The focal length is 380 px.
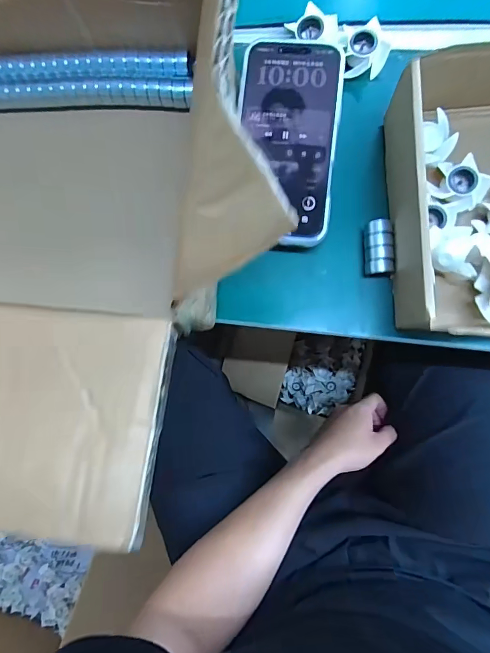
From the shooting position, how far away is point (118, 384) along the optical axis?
0.699 feet

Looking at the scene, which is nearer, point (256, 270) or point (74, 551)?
point (256, 270)

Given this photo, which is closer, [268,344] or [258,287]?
[258,287]

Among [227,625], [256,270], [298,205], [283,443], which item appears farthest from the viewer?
[283,443]

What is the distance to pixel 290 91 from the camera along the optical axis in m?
0.315

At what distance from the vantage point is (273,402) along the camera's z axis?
853 mm

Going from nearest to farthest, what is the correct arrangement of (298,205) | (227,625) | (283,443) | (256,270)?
(298,205) → (256,270) → (227,625) → (283,443)

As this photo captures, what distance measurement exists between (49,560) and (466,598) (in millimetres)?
787

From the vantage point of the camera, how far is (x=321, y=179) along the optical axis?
1.008 ft

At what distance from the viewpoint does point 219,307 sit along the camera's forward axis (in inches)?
13.00

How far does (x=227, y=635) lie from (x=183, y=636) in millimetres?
45

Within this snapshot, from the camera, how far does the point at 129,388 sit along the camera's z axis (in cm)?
21.3

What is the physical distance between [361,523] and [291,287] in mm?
331

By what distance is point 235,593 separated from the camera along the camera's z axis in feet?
1.293

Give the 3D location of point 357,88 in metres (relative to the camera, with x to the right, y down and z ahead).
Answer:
(0.099, -0.210, 0.339)

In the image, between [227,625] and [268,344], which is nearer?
[227,625]

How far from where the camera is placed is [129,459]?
20.4cm

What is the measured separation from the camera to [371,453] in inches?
18.64

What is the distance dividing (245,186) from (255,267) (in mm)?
210

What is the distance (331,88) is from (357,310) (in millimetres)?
182

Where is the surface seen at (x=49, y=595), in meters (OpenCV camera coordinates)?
(-0.404, 0.556, 0.794)

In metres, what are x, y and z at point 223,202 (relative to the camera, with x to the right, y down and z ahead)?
(-0.008, -0.044, 0.137)

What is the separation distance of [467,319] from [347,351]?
23.90 inches
